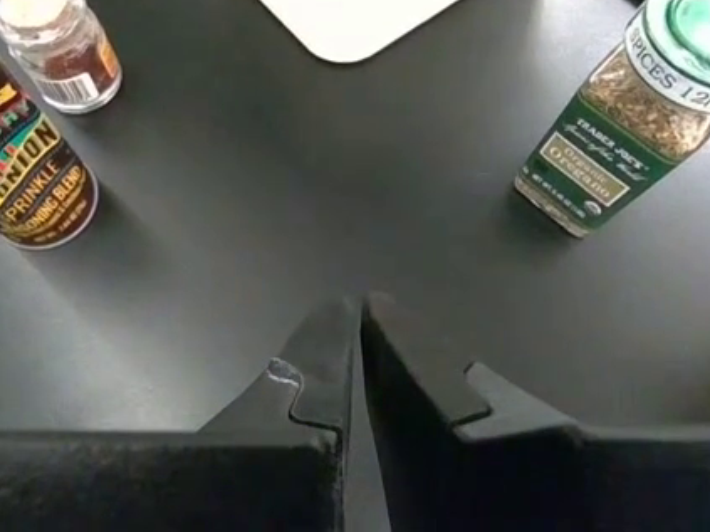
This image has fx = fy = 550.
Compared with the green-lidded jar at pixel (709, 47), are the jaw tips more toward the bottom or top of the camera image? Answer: bottom
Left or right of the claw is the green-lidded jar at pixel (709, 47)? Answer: right
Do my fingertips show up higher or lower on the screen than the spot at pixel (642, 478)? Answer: higher
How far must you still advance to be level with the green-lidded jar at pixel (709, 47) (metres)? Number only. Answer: 0.069
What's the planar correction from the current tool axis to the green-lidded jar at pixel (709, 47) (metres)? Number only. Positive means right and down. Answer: 0.104, -0.049
